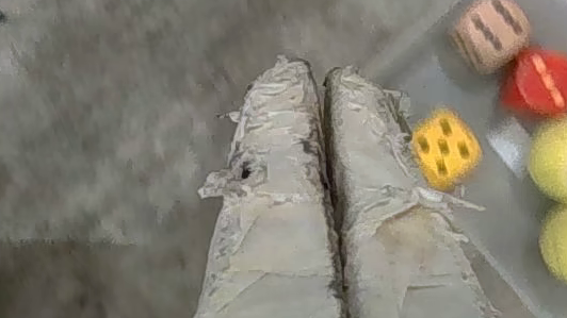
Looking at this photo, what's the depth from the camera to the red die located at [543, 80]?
about 52.8 cm
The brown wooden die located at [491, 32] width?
about 5.5 cm
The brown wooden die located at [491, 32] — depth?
about 53.4 cm
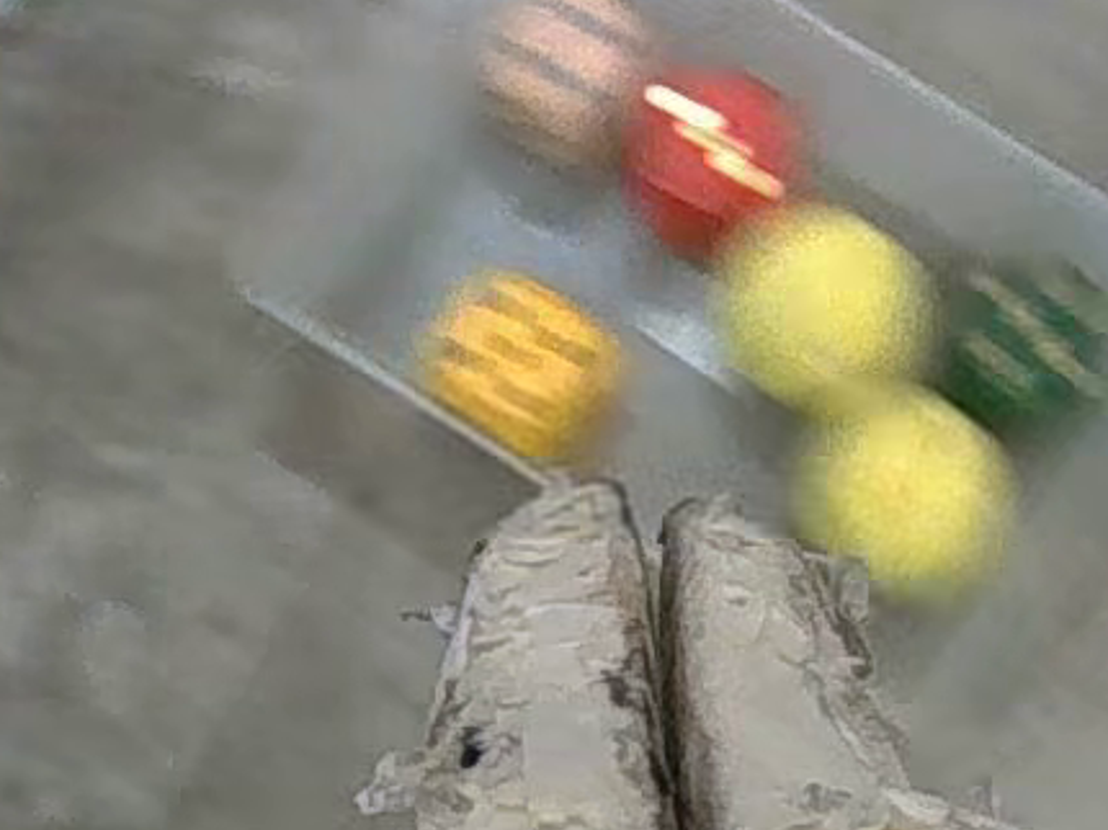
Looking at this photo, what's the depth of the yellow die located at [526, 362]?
about 53.8 cm
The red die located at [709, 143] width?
about 5.9 cm
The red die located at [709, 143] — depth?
about 54.0 cm
